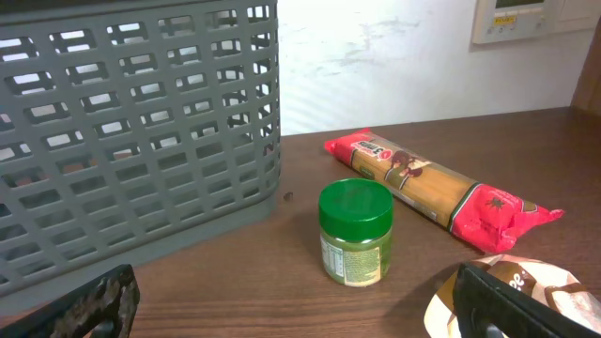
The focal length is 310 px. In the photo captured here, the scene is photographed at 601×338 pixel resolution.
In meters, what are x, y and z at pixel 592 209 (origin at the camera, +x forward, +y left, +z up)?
(0.348, -0.339, -0.048)

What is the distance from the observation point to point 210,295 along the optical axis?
29.9cm

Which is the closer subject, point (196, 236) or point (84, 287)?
point (84, 287)

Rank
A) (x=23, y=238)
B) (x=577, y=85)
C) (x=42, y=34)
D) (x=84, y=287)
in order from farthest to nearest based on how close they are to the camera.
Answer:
(x=577, y=85)
(x=23, y=238)
(x=42, y=34)
(x=84, y=287)

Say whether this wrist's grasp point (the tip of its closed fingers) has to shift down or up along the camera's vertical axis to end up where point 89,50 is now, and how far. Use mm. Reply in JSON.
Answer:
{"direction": "up", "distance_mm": 120}

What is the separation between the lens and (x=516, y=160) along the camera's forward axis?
45.7 cm

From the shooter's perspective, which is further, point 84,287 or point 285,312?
point 285,312

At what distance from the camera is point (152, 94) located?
25.5cm

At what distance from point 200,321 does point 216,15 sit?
26.7 cm

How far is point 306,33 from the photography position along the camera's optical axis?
0.535 meters

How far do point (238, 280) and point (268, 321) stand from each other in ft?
0.193

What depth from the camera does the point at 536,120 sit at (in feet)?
1.872

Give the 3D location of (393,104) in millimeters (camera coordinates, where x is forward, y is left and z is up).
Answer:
(603, -190, 126)

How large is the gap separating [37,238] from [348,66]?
0.508 meters

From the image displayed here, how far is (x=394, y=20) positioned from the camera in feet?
1.729

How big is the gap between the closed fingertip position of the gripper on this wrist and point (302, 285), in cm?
21.9

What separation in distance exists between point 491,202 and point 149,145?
13.22 inches

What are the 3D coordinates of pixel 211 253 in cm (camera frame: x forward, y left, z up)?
(35.2, 9.9, -9.8)

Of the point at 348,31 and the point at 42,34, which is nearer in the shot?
the point at 42,34

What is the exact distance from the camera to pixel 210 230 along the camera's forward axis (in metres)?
0.364

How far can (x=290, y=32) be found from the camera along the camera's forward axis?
1.752ft

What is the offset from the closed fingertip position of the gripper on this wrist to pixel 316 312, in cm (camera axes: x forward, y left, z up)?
(17.7, -1.7, -9.4)

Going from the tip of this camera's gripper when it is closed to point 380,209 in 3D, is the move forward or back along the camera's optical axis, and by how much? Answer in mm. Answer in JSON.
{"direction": "forward", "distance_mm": 161}

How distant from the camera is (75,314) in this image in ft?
0.217

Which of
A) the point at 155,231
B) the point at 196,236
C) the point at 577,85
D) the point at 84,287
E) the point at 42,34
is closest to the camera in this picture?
the point at 84,287

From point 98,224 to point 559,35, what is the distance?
0.767 meters

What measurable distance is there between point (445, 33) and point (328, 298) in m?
0.501
